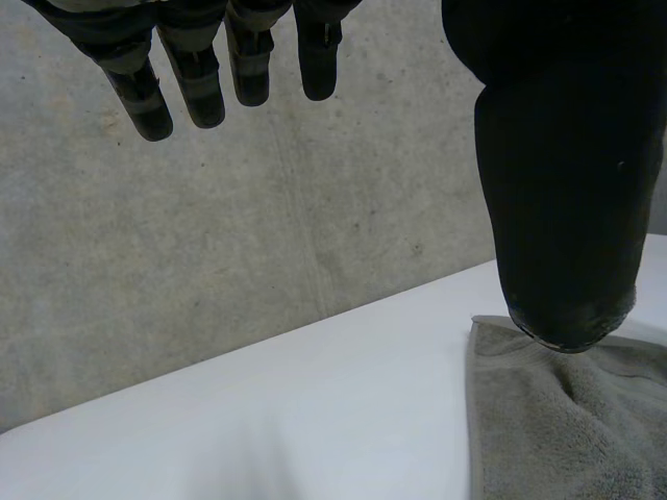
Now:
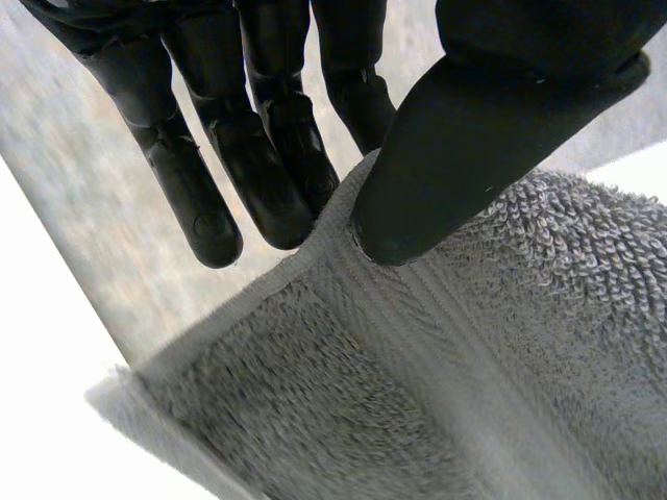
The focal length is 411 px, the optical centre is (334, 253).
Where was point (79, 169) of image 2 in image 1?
out of view
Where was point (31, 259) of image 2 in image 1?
out of view
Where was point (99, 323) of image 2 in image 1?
out of view
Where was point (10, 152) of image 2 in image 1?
out of view
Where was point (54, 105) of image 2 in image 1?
out of view
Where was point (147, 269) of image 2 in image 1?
[18, 323]
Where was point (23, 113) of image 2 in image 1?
out of view
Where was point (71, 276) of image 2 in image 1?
out of view
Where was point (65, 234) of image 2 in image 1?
out of view
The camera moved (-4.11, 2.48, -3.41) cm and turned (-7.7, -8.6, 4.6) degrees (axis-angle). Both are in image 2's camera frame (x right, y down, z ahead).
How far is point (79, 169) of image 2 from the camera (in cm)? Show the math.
In image 1: out of view, so can't triangulate
Depth ≈ 65.0 cm
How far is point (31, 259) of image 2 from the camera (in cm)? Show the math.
In image 1: out of view, so can't triangulate
Depth ≈ 60.0 cm
